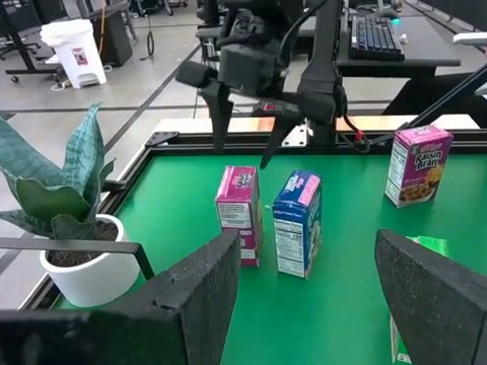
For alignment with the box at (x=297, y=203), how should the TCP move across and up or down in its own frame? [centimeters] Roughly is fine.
The sideways and vertical offset from the gripper's axis to the box at (x=297, y=203) is 1 centimeter right and 9 centimeters down.
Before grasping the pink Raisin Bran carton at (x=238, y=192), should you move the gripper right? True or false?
False.
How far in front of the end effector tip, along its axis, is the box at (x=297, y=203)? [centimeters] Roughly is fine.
Along the gripper's pointing direction, the box at (x=297, y=203) lies ahead of the fingertips by 24 centimeters.
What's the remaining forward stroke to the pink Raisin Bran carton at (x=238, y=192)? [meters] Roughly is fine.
In the pointing direction, the distance still to close between the jaws and the pink Raisin Bran carton at (x=238, y=192) is 0.27 meters.
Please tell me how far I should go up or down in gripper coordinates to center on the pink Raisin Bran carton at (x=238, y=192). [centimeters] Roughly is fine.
In gripper coordinates, the vertical correction needed to align with the pink Raisin Bran carton at (x=238, y=192) is 8 centimeters down.
